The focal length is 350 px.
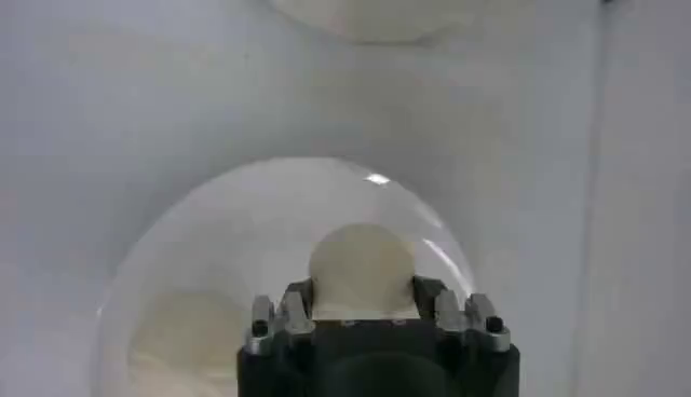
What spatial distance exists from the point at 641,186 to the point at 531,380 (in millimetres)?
242

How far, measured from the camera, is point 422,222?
30.1cm

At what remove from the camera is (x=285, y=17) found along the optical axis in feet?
0.972

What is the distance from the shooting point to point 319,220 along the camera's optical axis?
289mm

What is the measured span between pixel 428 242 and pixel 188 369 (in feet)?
0.712

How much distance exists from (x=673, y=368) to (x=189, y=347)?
1.639ft

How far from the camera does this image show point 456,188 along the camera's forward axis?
0.330 meters

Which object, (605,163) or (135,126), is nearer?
(135,126)

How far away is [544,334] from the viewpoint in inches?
13.83

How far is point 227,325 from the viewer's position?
276 millimetres

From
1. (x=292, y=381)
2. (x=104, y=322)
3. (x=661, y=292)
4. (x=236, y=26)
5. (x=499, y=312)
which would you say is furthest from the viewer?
(x=661, y=292)

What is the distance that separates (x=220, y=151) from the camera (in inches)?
11.10

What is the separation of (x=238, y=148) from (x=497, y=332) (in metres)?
0.233

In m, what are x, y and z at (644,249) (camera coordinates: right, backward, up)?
(0.324, -0.380, -0.050)

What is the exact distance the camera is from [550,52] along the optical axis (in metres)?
0.358

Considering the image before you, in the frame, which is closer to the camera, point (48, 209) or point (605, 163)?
point (48, 209)

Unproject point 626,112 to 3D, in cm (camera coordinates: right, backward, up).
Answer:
(30.4, -37.9, 9.9)

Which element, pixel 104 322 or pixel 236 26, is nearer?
pixel 104 322

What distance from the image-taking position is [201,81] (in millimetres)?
279

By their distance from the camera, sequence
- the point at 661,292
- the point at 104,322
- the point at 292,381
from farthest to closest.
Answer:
the point at 661,292, the point at 104,322, the point at 292,381

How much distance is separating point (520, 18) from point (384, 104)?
17.6cm

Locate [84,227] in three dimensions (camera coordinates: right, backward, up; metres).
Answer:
(-0.195, -0.258, -0.017)

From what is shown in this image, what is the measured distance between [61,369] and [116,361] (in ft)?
0.134
